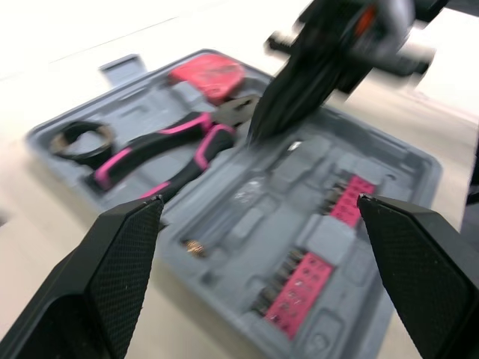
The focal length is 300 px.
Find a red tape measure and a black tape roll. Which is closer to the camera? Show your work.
Red tape measure: pixel (206, 75), depth ≈ 27.6 cm
Black tape roll: pixel (83, 140), depth ≈ 21.2 cm
Comparison: 21.2 < 27.6
Closer: black tape roll
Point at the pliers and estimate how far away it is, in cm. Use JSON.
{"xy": [172, 146], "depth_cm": 22.0}
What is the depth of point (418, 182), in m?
0.23
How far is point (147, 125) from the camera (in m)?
0.24
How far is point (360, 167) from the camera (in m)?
0.22
